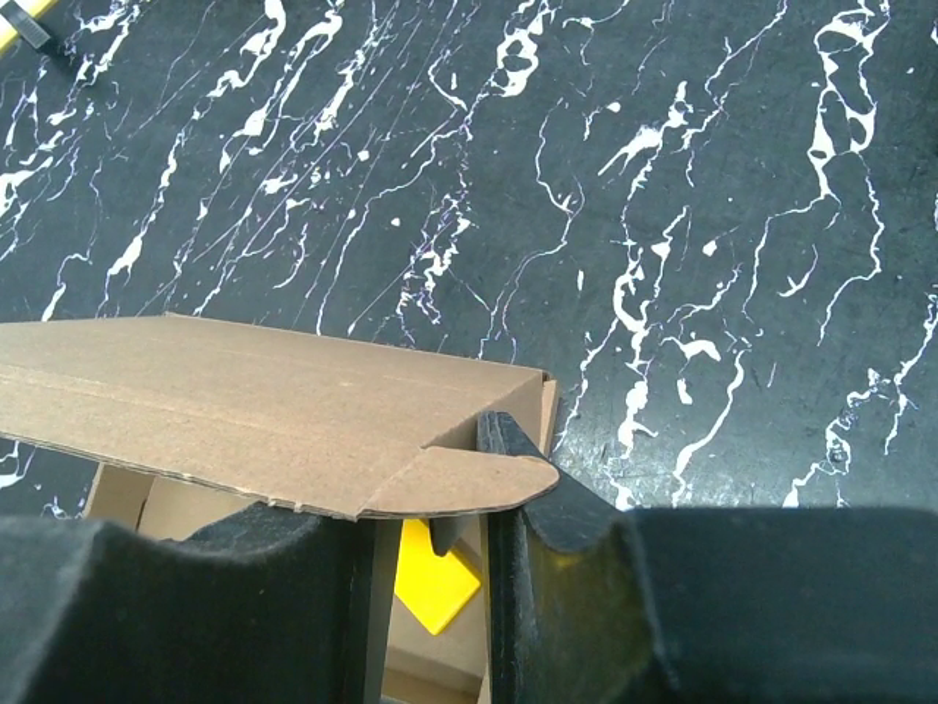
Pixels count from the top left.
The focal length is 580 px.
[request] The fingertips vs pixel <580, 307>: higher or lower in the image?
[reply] lower
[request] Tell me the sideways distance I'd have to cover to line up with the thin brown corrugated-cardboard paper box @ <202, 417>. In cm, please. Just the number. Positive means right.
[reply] -4.4
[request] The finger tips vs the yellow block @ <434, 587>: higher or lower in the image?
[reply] higher
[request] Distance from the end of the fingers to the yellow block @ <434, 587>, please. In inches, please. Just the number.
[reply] 4.6
